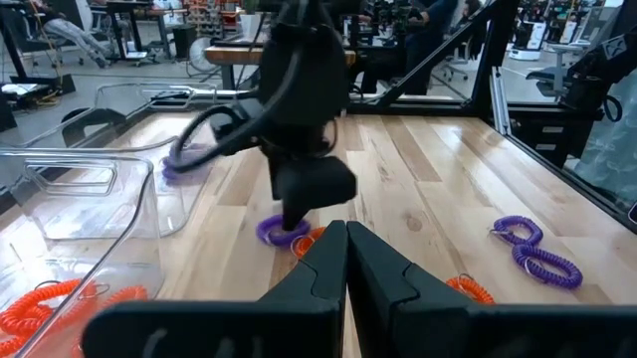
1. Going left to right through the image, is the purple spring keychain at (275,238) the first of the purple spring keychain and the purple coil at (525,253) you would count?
yes
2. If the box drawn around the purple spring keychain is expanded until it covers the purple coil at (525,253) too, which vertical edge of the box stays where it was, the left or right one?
left
